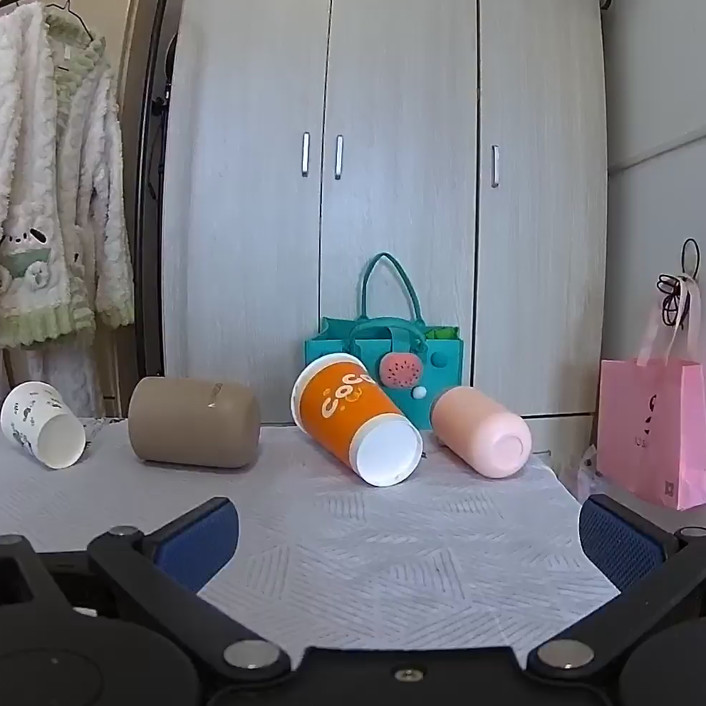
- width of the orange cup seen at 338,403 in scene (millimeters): 69
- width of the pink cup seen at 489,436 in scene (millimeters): 57
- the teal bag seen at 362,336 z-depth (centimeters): 105.7
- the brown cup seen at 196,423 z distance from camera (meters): 0.412
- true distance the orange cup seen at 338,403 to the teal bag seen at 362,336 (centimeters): 61.5
